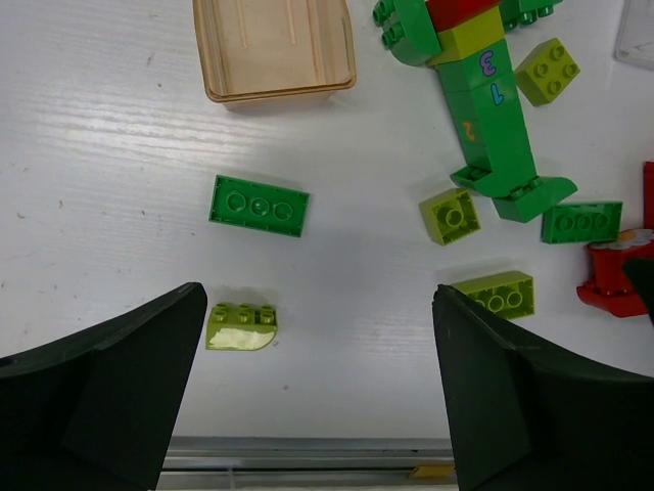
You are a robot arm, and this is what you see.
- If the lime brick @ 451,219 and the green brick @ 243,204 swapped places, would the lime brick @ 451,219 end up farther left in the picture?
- Yes.
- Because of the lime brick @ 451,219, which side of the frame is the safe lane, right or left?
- Left.
